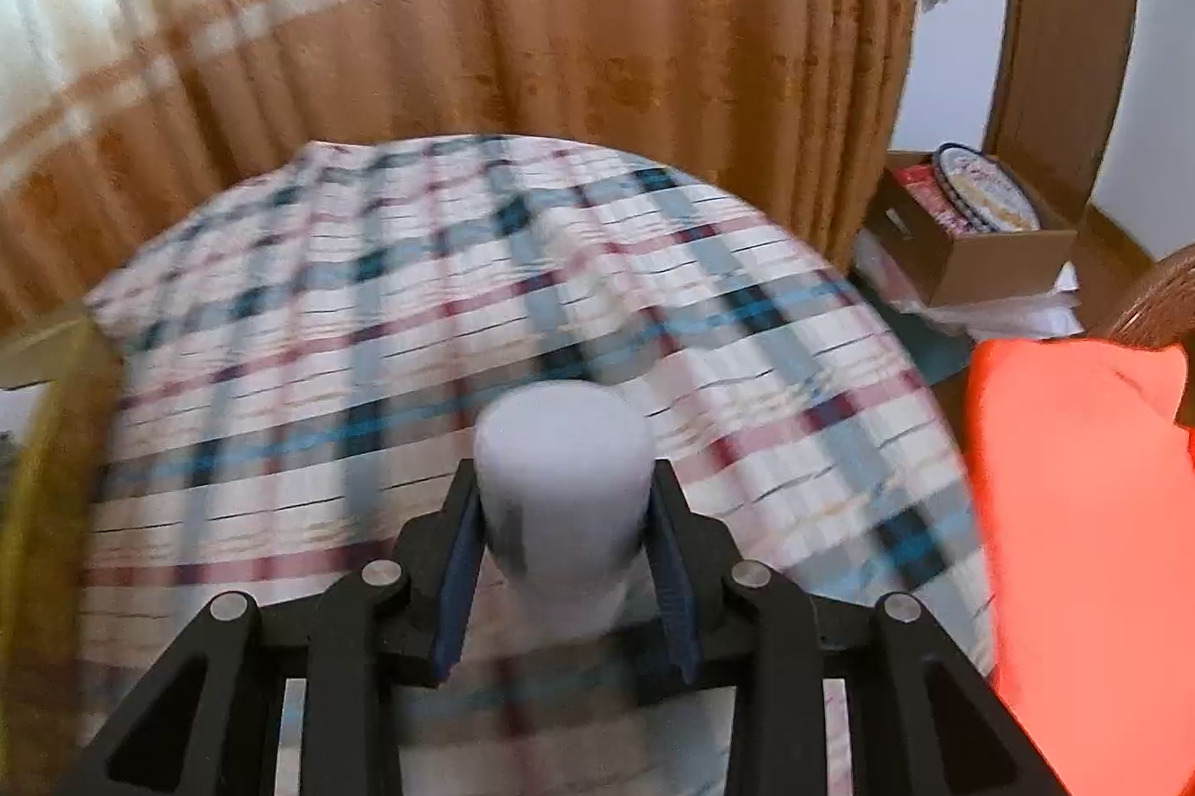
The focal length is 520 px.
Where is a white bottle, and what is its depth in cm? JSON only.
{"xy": [561, 477], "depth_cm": 9.3}
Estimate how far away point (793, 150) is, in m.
0.605
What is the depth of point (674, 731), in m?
0.101
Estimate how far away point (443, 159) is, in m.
0.322
